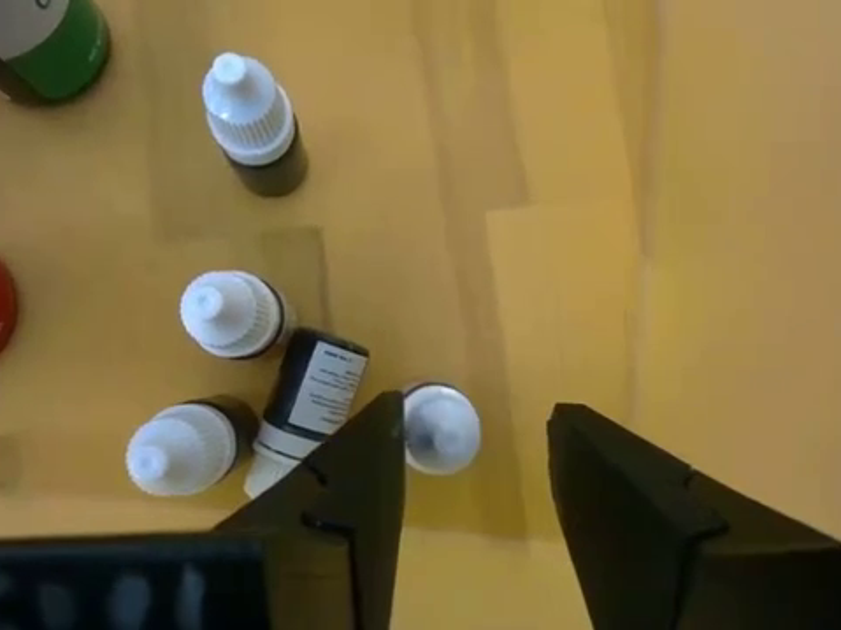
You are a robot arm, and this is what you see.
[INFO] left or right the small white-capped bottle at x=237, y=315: left
